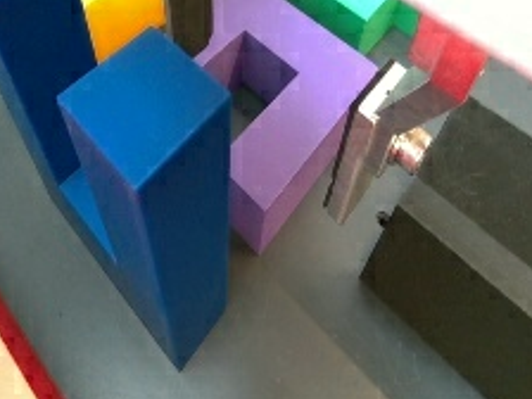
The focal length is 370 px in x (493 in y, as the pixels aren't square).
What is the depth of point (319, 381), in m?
0.16
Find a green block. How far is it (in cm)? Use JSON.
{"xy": [352, 8], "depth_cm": 23.0}
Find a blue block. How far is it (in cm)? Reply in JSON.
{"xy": [150, 129], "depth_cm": 8.5}
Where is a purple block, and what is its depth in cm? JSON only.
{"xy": [309, 79], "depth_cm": 19.9}
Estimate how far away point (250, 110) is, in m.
0.23
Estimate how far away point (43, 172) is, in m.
0.16
